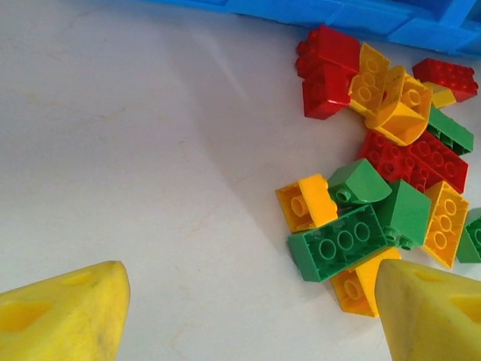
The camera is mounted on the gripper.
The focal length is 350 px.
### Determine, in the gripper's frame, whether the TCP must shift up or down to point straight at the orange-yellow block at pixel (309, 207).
down

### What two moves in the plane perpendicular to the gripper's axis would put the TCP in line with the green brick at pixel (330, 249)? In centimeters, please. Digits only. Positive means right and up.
(+5.3, -8.4)

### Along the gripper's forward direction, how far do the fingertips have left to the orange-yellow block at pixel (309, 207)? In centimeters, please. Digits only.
11.0

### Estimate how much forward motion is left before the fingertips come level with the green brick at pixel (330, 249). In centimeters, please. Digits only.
10.6

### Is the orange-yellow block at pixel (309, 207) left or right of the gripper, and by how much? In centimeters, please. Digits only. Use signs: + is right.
+3.7

